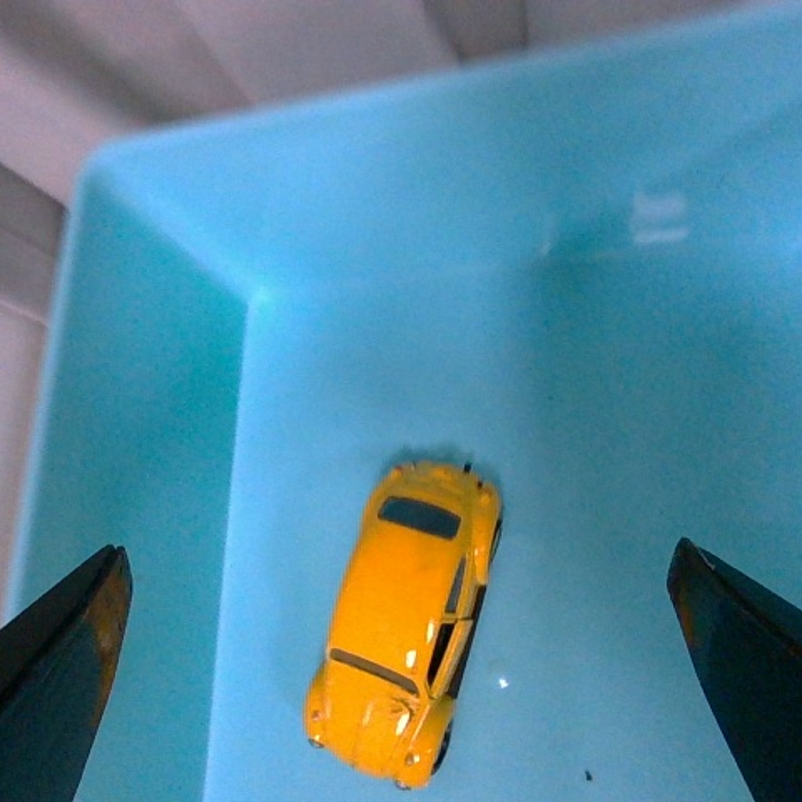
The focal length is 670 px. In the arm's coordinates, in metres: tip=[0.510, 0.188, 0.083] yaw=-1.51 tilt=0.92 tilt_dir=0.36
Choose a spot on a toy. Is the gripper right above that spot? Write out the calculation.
Toy: pixel (383, 692)
Where the gripper would land: (501, 606)
Error right in the picture: about -0.034 m
Error up in the picture: about -0.027 m
Picture right, in the arm's axes = (cos(yaw), sin(yaw)) = (cos(-1.51), sin(-1.51)) = (0.061, -0.998)
Picture up, in the arm's axes = (-sin(yaw), cos(yaw)) = (0.998, 0.061)
Move = error right * picture right + error up * picture up = -0.034 * (0.061, -0.998) + (-0.027) * (0.998, 0.061) = (-0.029, 0.032) m
Goal = tip + move = (0.510, 0.188) + (-0.029, 0.032) = (0.481, 0.220) m
Length of the move = sqrt((-0.029)^2 + 0.032^2) = 0.043 m
Lined up (within 0.02 m)? 0.043 >= 0.02, so no
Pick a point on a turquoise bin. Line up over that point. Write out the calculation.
Turquoise bin: pixel (568, 271)
Where the gripper would land: (501, 606)
Error right in the picture: about 0.035 m
Error up in the picture: about 0.121 m
Picture right, in the arm's axes = (cos(yaw), sin(yaw)) = (cos(-1.51), sin(-1.51)) = (0.061, -0.998)
Picture up, in the arm's axes = (-sin(yaw), cos(yaw)) = (0.998, 0.061)
Move = error right * picture right + error up * picture up = 0.035 * (0.061, -0.998) + 0.121 * (0.998, 0.061) = (0.123, -0.028) m
Goal = tip + move = (0.510, 0.188) + (0.123, -0.028) = (0.633, 0.160) m
Length of the move = sqrt(0.123^2 + (-0.028)^2) = 0.126 m
Already lined up (within 0.02 m)? 0.126 >= 0.02, so no
